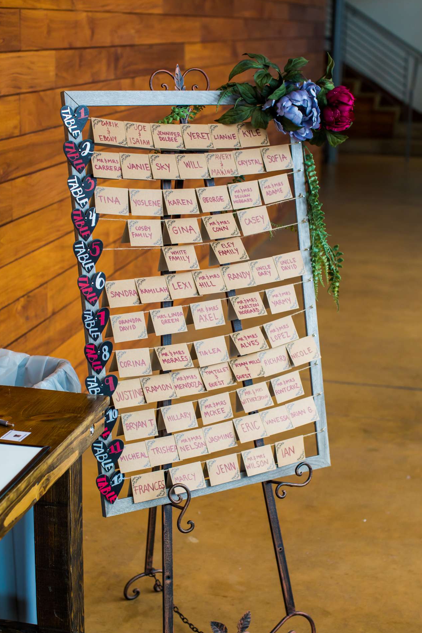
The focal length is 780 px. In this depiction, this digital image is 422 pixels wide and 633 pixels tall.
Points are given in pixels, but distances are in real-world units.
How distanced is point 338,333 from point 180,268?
2.65 metres

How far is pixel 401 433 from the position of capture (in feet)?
10.2

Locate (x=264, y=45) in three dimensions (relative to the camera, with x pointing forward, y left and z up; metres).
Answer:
(5.77, -0.40, 2.00)

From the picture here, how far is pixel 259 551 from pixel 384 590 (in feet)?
1.29

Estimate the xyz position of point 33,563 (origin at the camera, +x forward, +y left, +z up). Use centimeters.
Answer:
(171, 39, -55)

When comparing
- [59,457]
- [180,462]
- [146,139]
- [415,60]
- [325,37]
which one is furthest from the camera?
[415,60]

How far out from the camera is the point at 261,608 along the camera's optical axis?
209 centimetres

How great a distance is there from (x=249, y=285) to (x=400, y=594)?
103 cm

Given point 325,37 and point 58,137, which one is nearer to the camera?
point 58,137

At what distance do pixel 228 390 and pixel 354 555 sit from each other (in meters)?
1.28

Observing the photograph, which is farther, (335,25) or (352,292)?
(335,25)

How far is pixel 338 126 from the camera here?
68.6 inches

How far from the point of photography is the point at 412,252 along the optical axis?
5898mm

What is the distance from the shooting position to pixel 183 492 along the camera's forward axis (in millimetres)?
1781

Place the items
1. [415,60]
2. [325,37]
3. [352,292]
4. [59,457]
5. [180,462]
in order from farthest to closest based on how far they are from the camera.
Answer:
[415,60]
[325,37]
[352,292]
[180,462]
[59,457]

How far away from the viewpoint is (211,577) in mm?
2215

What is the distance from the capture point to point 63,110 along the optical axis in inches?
61.9

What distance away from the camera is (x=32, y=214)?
2.64 m

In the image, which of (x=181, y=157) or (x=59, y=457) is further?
(x=181, y=157)

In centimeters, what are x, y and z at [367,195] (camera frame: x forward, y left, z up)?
(801, -161, 124)

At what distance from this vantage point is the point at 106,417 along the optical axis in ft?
5.60

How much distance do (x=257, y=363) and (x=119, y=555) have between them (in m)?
0.89

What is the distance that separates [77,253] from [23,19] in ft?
3.91
